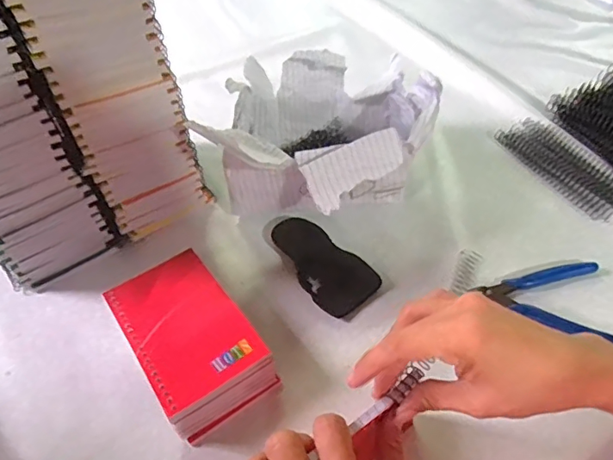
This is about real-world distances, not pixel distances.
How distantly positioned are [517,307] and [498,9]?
602 millimetres

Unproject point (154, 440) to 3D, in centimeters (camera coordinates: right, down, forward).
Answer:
(-11.4, 15.9, 37.8)

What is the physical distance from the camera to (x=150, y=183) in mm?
477

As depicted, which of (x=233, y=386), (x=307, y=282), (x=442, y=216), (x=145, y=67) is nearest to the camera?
(x=233, y=386)

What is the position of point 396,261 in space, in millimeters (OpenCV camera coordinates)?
(88, 31, 470)

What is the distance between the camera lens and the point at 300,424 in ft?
1.234

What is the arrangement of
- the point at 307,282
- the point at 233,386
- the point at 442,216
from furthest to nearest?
the point at 442,216 > the point at 307,282 > the point at 233,386

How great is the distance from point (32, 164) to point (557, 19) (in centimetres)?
76.1

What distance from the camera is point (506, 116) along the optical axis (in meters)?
0.605

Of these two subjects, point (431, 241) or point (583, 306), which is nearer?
point (583, 306)

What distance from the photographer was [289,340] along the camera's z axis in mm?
425

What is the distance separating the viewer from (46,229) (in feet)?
1.480

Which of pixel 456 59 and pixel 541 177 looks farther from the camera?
pixel 456 59

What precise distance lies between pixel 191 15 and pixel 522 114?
1.930 feet

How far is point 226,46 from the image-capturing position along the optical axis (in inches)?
31.44

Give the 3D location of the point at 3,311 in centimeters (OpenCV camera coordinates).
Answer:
(-27.1, 7.3, 46.1)

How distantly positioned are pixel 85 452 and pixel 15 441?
5.8cm

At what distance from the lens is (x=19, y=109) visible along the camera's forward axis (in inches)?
15.04

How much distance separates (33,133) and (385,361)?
1.054 ft

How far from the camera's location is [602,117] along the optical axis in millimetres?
538

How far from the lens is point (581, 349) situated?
26.8cm

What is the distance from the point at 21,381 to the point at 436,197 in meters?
0.420

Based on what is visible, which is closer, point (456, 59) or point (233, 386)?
point (233, 386)
